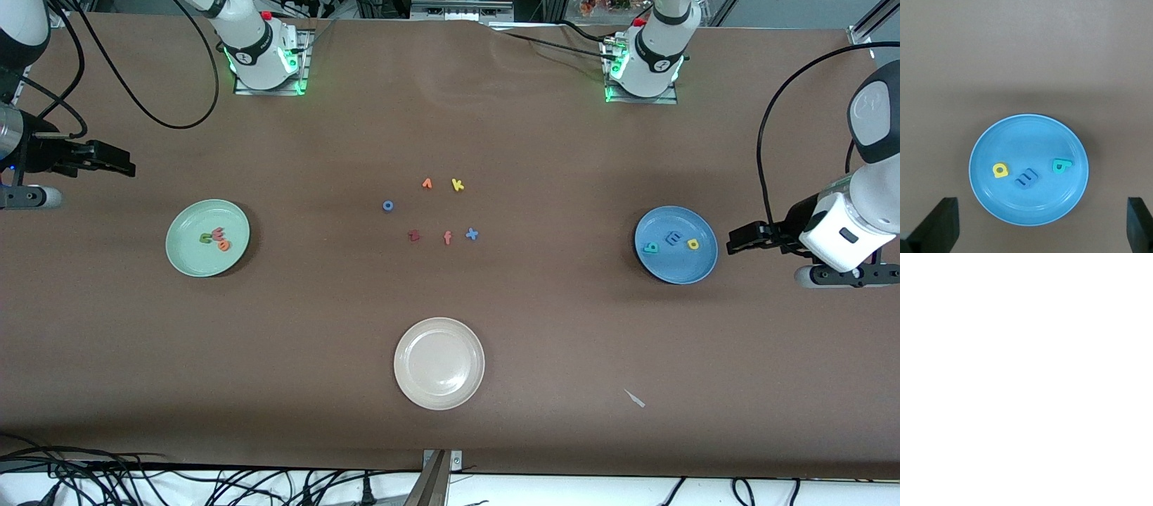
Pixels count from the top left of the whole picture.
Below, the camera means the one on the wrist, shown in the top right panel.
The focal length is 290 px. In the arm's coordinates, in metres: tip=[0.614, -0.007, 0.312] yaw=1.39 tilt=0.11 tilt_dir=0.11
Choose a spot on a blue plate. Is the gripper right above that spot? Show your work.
Blue plate: at (1033, 206)
Spot straight below the gripper: (1049, 95)
Error right in the picture ≈ -0.033 m
Error up in the picture ≈ -0.197 m
Picture right, in the arm's axes = (cos(yaw), sin(yaw)) = (cos(1.39), sin(1.39)) = (0.180, 0.984)
Picture up, in the arm's axes = (-sin(yaw), cos(yaw)) = (-0.984, 0.180)
Move = error right × picture right + error up × picture up = -0.033 × (0.180, 0.984) + (-0.197) × (-0.984, 0.180) = (0.188, -0.068) m
Goal = tip + move = (0.614, -0.007) + (0.188, -0.068) = (0.802, -0.075) m
Length of the move = √(0.188² + (-0.068)²) = 0.200 m
Lined up (within 0.02 m)? 0.200 ≥ 0.02, so no
